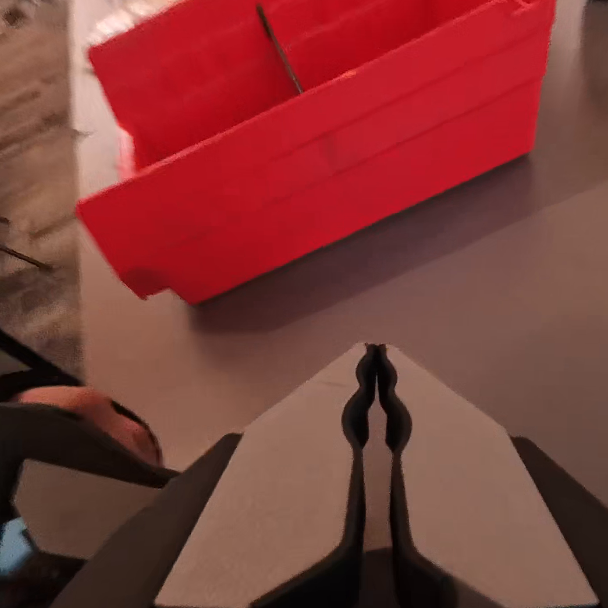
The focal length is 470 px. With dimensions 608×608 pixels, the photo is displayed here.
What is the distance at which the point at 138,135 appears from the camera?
0.462 m

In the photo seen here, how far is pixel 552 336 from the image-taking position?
0.779 feet

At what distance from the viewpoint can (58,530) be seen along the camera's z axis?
0.452 ft

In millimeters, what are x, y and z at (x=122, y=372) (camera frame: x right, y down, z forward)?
(-124, 53, 350)

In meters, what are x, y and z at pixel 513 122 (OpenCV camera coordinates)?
(0.136, -0.112, 0.307)

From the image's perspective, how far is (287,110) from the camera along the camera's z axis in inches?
10.63

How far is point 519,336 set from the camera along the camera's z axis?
0.246 metres

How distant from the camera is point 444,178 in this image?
12.85 inches

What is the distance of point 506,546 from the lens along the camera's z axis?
0.063 metres

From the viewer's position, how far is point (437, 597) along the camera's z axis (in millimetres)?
60

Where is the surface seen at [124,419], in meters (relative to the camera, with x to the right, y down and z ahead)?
(-0.083, 0.058, 0.233)

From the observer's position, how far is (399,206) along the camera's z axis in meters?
0.336
